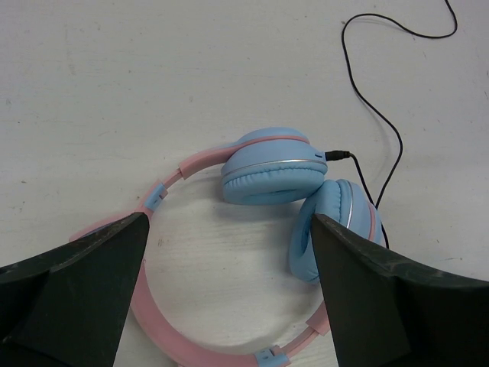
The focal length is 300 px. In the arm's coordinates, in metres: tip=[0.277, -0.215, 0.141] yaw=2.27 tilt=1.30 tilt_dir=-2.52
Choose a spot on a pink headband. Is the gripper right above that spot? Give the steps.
Pink headband: pixel (189, 355)
Spot straight below the gripper: (196, 260)
Offset right in the image ≈ -0.005 m
Offset up in the image ≈ -0.071 m
Image right, in the arm's axes = (cos(yaw), sin(yaw)) = (cos(2.27), sin(2.27)) = (-0.644, 0.765)
Image up, in the arm's axes = (-sin(yaw), cos(yaw)) = (-0.765, -0.644)
Move = offset right × image right + offset up × image up = -0.005 × (-0.644, 0.765) + (-0.071) × (-0.765, -0.644) = (0.058, 0.042) m
Target = tip + move = (0.277, -0.215) + (0.058, 0.042) = (0.335, -0.173) m
Distance to move = √(0.058² + 0.042²) = 0.072 m
Lined up (within 0.02 m)? 0.072 ≥ 0.02, so no
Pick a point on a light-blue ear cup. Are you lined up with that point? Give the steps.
Light-blue ear cup: pixel (280, 171)
Spot straight below the gripper: (196, 260)
Offset right in the image ≈ 0.049 m
Offset up in the image ≈ 0.055 m
Image right, in the arm's axes = (cos(yaw), sin(yaw)) = (cos(2.27), sin(2.27)) = (-0.644, 0.765)
Image up, in the arm's axes = (-sin(yaw), cos(yaw)) = (-0.765, -0.644)
Move = offset right × image right + offset up × image up = 0.049 × (-0.644, 0.765) + 0.055 × (-0.765, -0.644) = (-0.074, 0.002) m
Target = tip + move = (0.277, -0.215) + (-0.074, 0.002) = (0.203, -0.213) m
Distance to move = √((-0.074)² + 0.002²) = 0.074 m
Lined up (within 0.02 m)? 0.074 ≥ 0.02, so no
